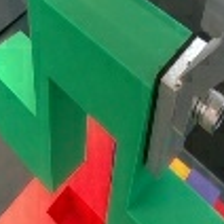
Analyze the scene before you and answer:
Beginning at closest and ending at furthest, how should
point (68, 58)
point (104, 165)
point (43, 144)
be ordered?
point (68, 58), point (43, 144), point (104, 165)

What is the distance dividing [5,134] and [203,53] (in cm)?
14.6

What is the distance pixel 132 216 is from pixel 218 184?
31.5cm

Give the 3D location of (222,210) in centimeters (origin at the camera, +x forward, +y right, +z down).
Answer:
(35.3, 11.8, 7.9)

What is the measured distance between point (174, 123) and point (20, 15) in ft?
1.625

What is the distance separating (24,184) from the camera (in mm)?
410

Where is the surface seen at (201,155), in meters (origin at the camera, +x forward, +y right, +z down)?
(0.444, 0.118, 0.044)

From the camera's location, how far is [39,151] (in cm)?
18.8

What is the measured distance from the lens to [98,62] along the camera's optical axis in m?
0.123

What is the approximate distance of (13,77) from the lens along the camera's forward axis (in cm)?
18.9

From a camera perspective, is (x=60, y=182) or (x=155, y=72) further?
(x=60, y=182)

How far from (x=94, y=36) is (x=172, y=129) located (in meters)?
0.037

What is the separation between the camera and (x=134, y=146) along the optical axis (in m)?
0.127

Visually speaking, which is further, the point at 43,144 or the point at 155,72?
the point at 43,144

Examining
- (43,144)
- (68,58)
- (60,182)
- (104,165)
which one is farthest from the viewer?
(104,165)

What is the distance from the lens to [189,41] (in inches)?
4.85

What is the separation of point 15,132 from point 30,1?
78mm

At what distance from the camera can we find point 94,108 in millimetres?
136

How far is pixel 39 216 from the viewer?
0.334 meters

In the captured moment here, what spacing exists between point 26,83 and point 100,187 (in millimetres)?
188

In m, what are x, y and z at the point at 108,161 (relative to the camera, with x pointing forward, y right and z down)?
(0.373, -0.004, 0.043)

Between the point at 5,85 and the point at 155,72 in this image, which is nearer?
the point at 155,72

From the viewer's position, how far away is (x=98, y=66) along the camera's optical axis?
0.406 feet
